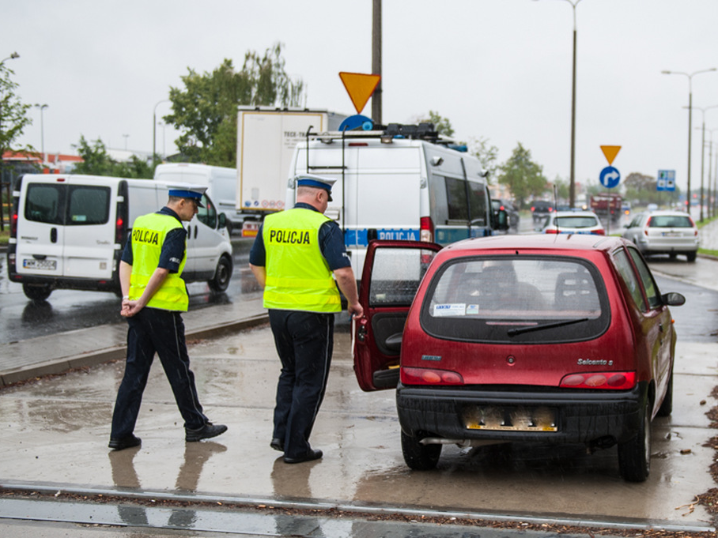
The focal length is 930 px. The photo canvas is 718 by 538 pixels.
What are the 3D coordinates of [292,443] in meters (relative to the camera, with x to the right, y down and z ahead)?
(-0.42, 1.10, 5.89)

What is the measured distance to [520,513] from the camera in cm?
497

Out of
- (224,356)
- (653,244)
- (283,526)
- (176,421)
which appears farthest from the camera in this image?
(653,244)

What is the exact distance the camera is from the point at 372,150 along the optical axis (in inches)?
482

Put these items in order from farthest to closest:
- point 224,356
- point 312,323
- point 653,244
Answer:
point 653,244 → point 224,356 → point 312,323

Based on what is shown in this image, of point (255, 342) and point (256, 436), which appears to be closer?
point (256, 436)

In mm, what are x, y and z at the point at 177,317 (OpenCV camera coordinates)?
(-1242, 336, 6415)

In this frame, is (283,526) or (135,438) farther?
(135,438)

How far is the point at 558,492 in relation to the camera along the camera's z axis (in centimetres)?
535

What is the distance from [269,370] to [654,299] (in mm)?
4038

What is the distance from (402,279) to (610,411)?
2083 millimetres

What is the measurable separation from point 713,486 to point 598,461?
79 centimetres

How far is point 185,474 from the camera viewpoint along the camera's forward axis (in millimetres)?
5649

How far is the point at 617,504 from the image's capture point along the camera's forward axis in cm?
511

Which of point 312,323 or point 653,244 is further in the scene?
point 653,244

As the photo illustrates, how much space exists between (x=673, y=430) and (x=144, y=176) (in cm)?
4150

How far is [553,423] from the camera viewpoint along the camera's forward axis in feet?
17.0

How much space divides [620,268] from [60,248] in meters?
10.2

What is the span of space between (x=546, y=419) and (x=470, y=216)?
961 centimetres

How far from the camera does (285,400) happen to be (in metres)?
6.14

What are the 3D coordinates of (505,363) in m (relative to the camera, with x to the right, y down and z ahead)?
(0.83, 0.54, 5.26)

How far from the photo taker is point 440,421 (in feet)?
17.5

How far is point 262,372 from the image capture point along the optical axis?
921 cm
